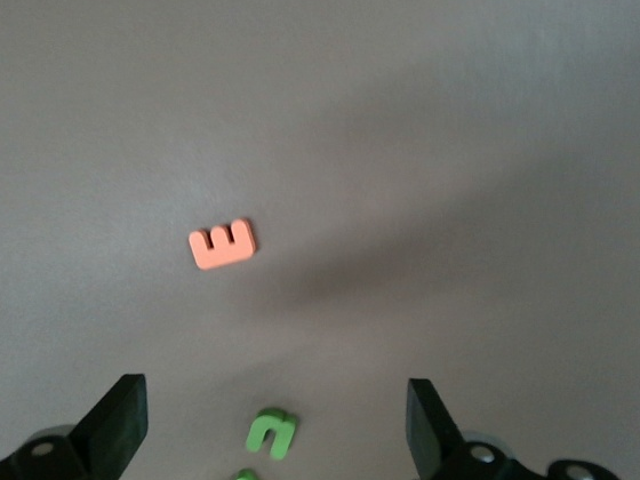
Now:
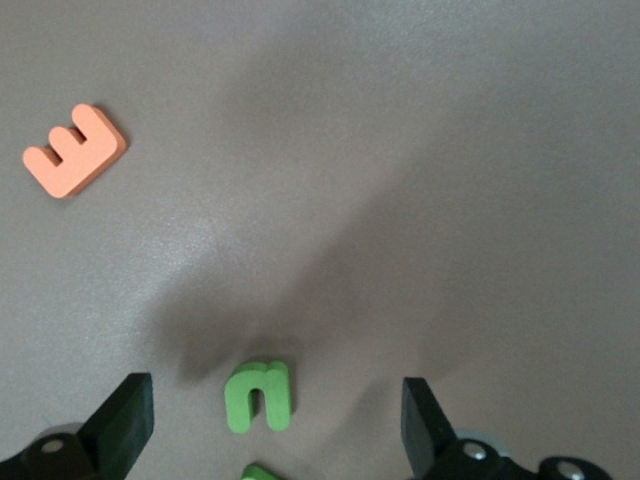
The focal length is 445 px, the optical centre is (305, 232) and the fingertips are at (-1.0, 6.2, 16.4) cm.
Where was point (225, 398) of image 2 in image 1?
[250, 428]
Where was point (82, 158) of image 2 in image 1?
[226, 251]
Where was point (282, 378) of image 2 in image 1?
[291, 429]
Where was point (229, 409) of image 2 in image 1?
[250, 435]
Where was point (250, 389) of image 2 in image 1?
[268, 428]
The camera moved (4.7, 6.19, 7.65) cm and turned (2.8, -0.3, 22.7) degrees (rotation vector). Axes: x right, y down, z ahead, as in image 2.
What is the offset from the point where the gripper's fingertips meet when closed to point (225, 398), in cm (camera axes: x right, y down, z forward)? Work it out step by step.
Same point in image 1: (250, 428)
Lens distortion: small
With the camera's turn undone = (250, 428) rotated by (-2.8, 0.3, -22.7) degrees = (337, 460)
Parallax in x = 337 − 225 = 112 px
Pixels from centre = 337 − 305 = 32 px
Depth = (focal length × move right − pixels from centre × move ahead) ÷ parallax = (445 × 4.7 − 32 × 7.65) ÷ 112 = (2091.5 − 244.8) ÷ 112 = 1846.7 ÷ 112 = 16.5 cm
Right of the camera = (x − centre x) × depth ÷ focal length = (225 − 305) × 16.5 ÷ 445 = -3.0 cm
Down from the camera = (y − centre y) × depth ÷ focal length = (398 − 232) × 16.5 ÷ 445 = 6.2 cm
From the fingertips = (right, down, depth) − fingertips = (-3.0, 6.2, 16.5) − (-1.0, 6.2, 16.4) = (-2.0, 0.0, 0.1) cm
Between the fingers? yes
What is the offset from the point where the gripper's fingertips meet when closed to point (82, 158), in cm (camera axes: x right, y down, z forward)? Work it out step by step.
Same point in image 1: (226, 251)
Lens distortion: small
With the camera's turn undone = (226, 251) rotated by (-2.8, 0.3, -22.7) degrees = (246, 301)
Parallax in x = 246 − 82 = 164 px
Pixels from centre = 246 − 305 = -59 px
Depth = (focal length × move right − pixels from centre × move ahead) ÷ parallax = (445 × 4.7 − (-59) × 7.65) ÷ 164 = (2091.5 − (-451.35)) ÷ 164 = 2542.85 ÷ 164 = 15.5 cm
Right of the camera = (x − centre x) × depth ÷ focal length = (82 − 305) × 15.5 ÷ 445 = -7.8 cm
Down from the camera = (y − centre y) × depth ÷ focal length = (158 − 232) × 15.5 ÷ 445 = -2.6 cm
From the fingertips = (right, down, depth) − fingertips = (-7.8, -2.6, 15.5) − (-1.0, 6.2, 16.4) = (-6.8, -8.8, -0.9) cm
Between the fingers? no
